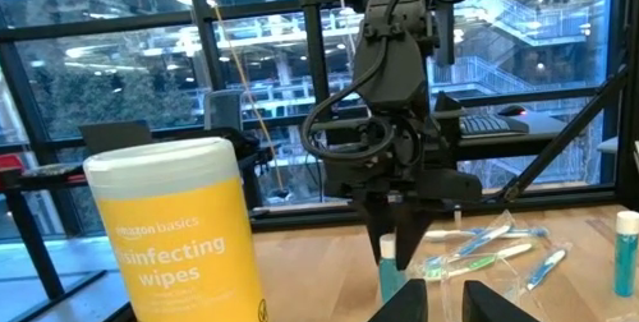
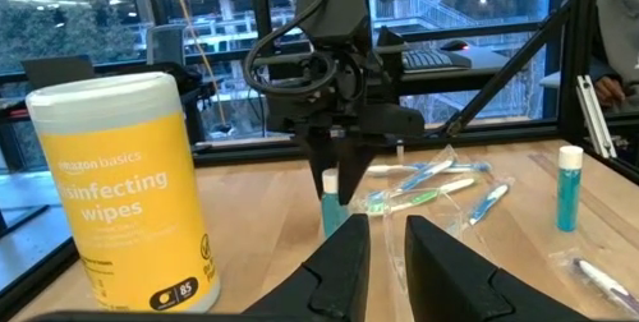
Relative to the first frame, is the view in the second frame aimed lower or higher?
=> lower
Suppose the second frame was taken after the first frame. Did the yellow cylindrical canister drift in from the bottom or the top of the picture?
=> the bottom
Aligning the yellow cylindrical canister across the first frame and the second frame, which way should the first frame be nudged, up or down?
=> up
